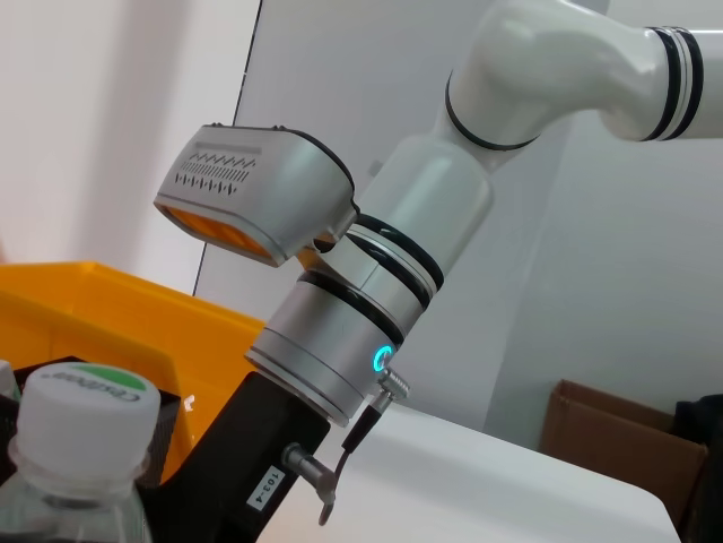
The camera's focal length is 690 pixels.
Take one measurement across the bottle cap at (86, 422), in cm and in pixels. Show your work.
True size: about 3.1 cm
Opposite edges: (77, 479), (96, 365)
Size in pixels = sqrt((96 - 77)^2 + (479 - 365)^2) = 116 px
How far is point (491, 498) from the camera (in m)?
0.628
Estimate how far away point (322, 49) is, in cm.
84.6
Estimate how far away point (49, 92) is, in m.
0.547
